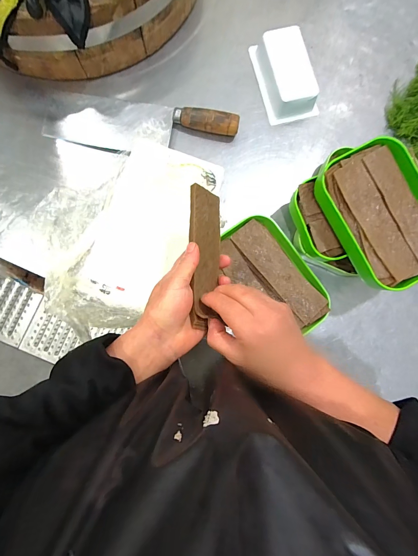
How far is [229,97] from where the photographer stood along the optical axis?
1.602ft

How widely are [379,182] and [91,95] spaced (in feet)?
1.519

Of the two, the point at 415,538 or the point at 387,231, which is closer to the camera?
the point at 415,538

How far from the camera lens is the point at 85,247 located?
0.441 meters

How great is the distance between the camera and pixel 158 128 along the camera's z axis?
45.9 centimetres

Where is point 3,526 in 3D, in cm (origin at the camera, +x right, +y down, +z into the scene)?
(-11.1, 13.4, 15.4)

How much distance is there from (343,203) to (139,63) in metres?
0.405

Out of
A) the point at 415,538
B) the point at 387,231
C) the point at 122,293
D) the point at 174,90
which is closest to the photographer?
the point at 415,538

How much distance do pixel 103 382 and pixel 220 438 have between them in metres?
0.126

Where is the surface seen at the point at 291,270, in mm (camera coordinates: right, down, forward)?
(124, -11, 433)

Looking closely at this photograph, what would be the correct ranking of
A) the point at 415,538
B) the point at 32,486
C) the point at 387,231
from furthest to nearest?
the point at 387,231 > the point at 32,486 > the point at 415,538

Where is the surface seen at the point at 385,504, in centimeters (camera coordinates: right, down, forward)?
(10.6, 13.6, 17.2)

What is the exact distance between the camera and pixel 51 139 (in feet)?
1.497

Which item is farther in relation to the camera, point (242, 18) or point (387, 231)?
point (242, 18)

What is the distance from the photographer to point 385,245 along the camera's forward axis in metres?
0.372

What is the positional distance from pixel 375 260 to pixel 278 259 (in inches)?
5.01

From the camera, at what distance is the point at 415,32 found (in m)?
0.510

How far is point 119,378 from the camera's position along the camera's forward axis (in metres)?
0.256

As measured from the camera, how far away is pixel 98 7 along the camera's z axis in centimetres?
37.5

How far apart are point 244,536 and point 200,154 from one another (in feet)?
1.534

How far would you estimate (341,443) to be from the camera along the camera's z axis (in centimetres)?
21.3

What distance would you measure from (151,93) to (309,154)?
0.929 ft

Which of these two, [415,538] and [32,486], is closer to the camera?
[415,538]
